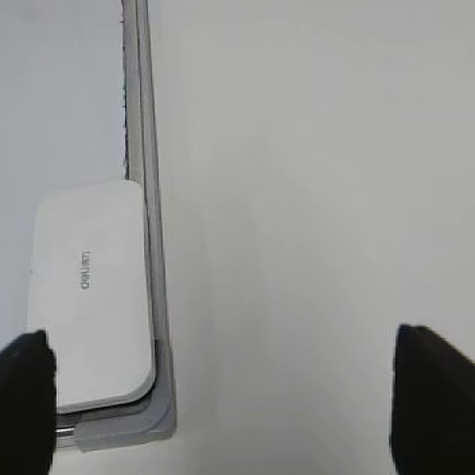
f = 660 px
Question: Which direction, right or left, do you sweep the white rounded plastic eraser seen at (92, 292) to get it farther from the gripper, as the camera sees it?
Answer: Left.

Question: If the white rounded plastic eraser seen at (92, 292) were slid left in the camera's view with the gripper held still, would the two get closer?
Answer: No.

